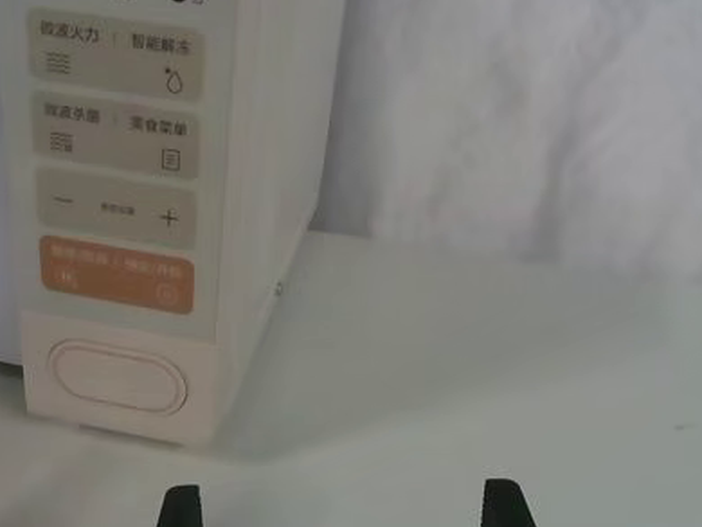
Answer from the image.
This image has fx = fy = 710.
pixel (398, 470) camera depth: 12.4 inches
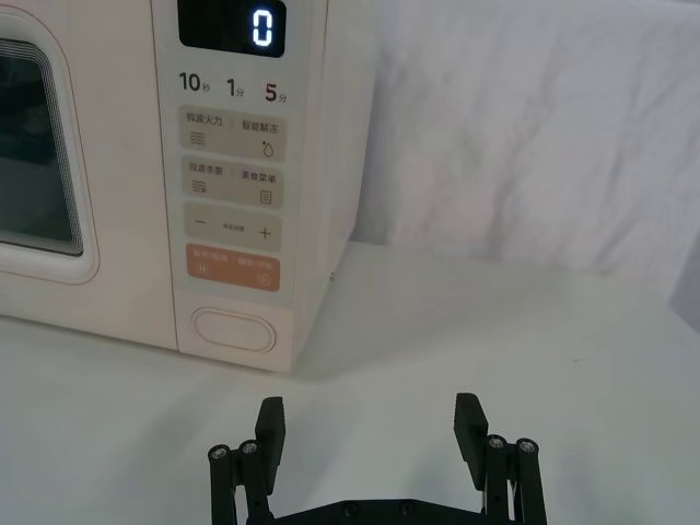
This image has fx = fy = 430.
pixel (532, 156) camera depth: 21.6 inches
